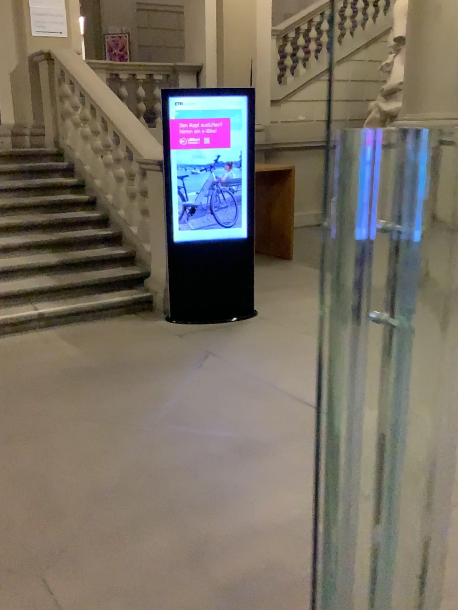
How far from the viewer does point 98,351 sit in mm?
4717

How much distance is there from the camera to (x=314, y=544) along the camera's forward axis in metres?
2.47

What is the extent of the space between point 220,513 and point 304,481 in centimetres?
44

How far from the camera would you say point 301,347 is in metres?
4.68

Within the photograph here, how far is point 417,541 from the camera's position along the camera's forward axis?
89cm

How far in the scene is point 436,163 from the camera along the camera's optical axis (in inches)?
31.0

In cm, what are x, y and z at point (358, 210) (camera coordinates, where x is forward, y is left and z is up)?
(94, -18, 13)

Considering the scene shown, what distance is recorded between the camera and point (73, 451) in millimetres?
3253

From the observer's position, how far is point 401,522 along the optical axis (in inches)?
35.9

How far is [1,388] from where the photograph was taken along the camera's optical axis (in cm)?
406

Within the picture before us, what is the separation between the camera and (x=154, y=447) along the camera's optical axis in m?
3.29

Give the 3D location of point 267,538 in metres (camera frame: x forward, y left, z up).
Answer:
(2.56, -0.15, -0.91)

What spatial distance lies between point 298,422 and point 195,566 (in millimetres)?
1322

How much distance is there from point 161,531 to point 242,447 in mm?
800

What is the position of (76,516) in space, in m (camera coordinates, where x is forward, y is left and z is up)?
(2.69, 0.63, -0.88)

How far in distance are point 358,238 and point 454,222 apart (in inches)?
7.4
